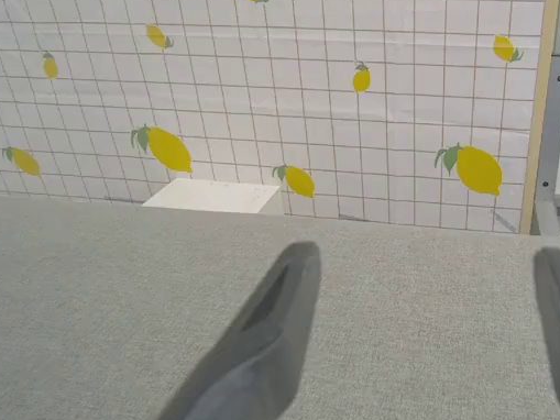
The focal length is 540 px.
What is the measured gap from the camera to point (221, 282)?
16.14 inches

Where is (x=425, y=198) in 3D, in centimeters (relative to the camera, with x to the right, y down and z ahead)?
(26.1, -2.1, 95.7)

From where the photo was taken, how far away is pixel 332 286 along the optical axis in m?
0.387

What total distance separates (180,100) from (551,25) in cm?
65.8

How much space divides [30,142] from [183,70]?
1.355 feet

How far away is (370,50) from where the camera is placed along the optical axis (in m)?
0.874

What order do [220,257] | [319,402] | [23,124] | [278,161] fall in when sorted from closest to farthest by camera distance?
[319,402]
[220,257]
[278,161]
[23,124]

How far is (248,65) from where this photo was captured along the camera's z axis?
97.1cm

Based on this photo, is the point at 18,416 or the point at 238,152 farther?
the point at 238,152

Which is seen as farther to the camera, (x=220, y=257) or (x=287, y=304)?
(x=220, y=257)

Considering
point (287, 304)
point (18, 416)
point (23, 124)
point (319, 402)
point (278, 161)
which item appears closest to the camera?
point (287, 304)

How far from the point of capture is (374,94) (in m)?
0.905

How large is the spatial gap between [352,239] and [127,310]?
17.4cm

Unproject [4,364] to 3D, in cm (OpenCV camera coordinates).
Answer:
(-15.8, 9.1, 36.0)

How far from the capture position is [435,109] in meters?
0.876

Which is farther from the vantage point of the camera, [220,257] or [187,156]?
[187,156]

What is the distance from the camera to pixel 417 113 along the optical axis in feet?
2.927

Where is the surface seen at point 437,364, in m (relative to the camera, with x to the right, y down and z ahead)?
(0.089, 0.089, 0.301)

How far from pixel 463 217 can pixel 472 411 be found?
2.362 ft

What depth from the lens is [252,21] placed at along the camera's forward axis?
36.54 inches

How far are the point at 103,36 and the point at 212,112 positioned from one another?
227mm

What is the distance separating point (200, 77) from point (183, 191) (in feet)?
0.729

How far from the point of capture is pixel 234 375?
8.1 centimetres
